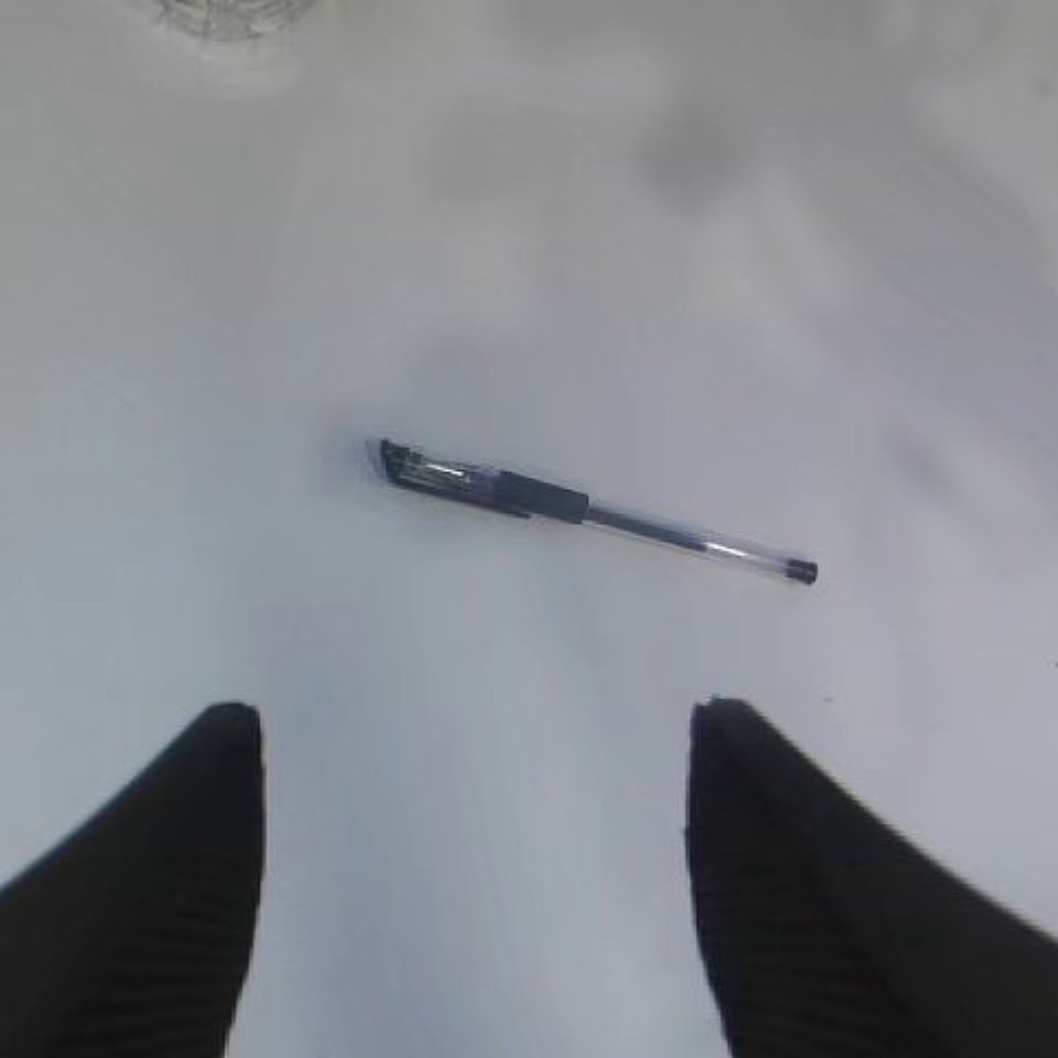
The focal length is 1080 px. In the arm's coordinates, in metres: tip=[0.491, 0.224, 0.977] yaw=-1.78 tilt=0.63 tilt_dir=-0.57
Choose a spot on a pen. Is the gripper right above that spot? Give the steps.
Pen: at (591, 508)
Going straight down, the gripper lands at: (291, 743)
Offset right in the image ≈ 0.093 m
Offset up in the image ≈ 0.074 m
Image right, in the arm's axes = (cos(yaw), sin(yaw)) = (cos(-1.78), sin(-1.78)) = (-0.208, -0.978)
Image up, in the arm's axes = (-sin(yaw), cos(yaw)) = (0.978, -0.208)
Move = offset right × image right + offset up × image up = 0.093 × (-0.208, -0.978) + 0.074 × (0.978, -0.208) = (0.053, -0.106) m
Target = tip + move = (0.491, 0.224) + (0.053, -0.106) = (0.544, 0.118) m
Distance to move = √(0.053² + (-0.106)²) = 0.119 m
Lined up (within 0.02 m)? 0.119 ≥ 0.02, so no
